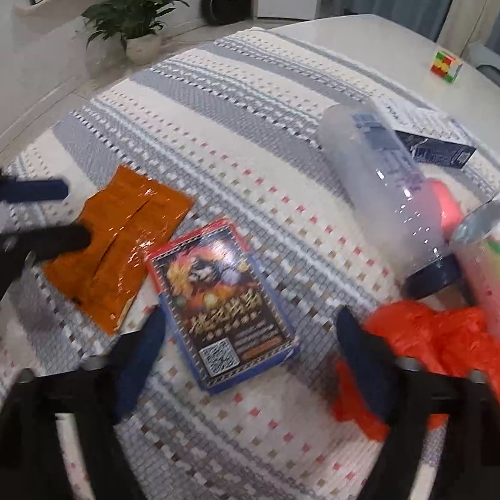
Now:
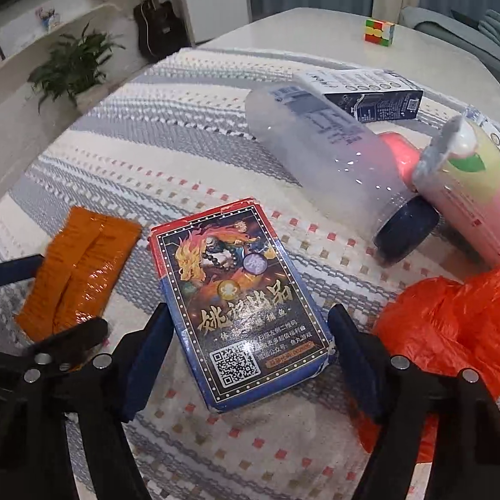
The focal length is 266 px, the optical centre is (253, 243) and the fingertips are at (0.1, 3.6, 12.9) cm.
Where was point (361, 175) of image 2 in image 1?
[410, 220]
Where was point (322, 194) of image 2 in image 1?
[370, 221]
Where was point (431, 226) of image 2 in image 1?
[452, 280]
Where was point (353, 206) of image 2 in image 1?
[393, 241]
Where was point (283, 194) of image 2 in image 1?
[338, 211]
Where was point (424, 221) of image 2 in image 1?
[449, 275]
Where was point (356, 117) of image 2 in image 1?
[413, 155]
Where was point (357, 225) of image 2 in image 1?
[392, 258]
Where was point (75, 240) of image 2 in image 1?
[122, 201]
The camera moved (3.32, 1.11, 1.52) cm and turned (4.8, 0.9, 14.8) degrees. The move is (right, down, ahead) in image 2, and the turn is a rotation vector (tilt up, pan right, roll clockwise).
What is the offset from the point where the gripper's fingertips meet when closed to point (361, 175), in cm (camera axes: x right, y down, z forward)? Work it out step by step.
In image 1: (410, 220)
Lens distortion: too large to triangulate
Estimated depth: about 13.3 cm
Right of the camera: about 5.9 cm
Down from the camera: about -3.7 cm
From the fingertips = (right, down, depth) - fingertips = (5.9, -3.7, 13.3) - (0.1, 3.6, 12.9) = (5.8, -7.3, 0.4) cm
Between the fingers? no
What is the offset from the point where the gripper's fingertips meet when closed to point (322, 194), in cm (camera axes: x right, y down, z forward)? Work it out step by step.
In image 1: (370, 221)
Lens distortion: too large to triangulate
Estimated depth: about 16.0 cm
Right of the camera: about 4.3 cm
Down from the camera: about -3.1 cm
From the fingertips = (right, down, depth) - fingertips = (4.3, -3.1, 16.0) - (0.1, 3.6, 12.9) = (4.2, -6.7, 3.1) cm
Between the fingers? no
